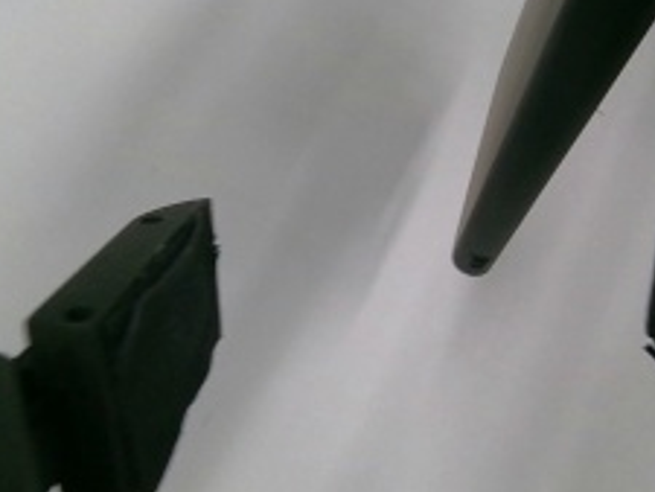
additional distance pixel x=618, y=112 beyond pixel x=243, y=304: 36 mm
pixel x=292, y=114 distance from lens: 249 mm
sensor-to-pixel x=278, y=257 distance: 237 mm
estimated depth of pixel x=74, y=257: 229 mm
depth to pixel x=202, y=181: 239 mm
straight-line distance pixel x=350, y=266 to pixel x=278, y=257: 27 mm
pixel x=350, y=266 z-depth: 239 mm
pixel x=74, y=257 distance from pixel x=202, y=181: 51 mm
